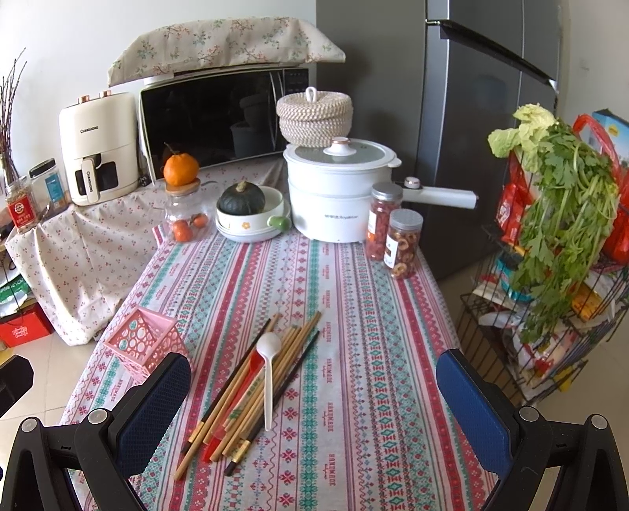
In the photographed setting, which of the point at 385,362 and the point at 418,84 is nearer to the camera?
the point at 385,362

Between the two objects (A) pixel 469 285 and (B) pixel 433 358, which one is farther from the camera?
(A) pixel 469 285

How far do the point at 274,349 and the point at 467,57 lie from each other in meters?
0.775

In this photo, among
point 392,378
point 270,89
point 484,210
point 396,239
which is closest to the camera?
point 392,378

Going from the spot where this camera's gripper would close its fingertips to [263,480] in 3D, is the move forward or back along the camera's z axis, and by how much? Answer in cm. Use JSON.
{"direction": "forward", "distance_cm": 11.9}

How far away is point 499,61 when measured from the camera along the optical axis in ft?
1.844

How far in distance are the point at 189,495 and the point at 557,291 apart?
50.7cm

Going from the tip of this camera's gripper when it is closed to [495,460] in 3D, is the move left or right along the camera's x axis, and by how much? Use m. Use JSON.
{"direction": "right", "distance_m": 0.049}

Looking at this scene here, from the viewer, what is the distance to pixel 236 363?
15.04 inches

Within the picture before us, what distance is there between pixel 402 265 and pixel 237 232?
34.0 cm

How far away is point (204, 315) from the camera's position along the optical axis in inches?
17.84

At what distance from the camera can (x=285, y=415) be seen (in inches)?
12.60

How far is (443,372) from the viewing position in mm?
94

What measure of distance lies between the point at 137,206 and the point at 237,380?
0.604 metres

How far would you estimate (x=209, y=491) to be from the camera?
23.0cm

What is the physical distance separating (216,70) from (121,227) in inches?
19.65

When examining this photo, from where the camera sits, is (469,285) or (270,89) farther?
(469,285)

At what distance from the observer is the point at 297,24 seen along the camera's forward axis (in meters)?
0.561

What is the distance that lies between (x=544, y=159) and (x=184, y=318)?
0.577 metres

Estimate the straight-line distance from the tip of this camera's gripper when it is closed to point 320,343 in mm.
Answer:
298

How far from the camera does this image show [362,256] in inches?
23.19

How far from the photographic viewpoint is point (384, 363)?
381 mm

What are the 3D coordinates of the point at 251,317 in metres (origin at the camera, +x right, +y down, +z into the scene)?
(-0.104, 0.087, 0.457)

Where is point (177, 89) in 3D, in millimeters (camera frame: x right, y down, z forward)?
(-331, -418, 541)

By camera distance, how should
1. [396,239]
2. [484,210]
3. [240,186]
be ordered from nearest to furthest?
1. [396,239]
2. [240,186]
3. [484,210]

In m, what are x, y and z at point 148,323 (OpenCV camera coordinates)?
(-0.225, 0.081, 0.336)

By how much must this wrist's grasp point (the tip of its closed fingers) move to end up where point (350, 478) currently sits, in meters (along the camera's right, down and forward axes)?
(0.037, 0.198, 0.119)
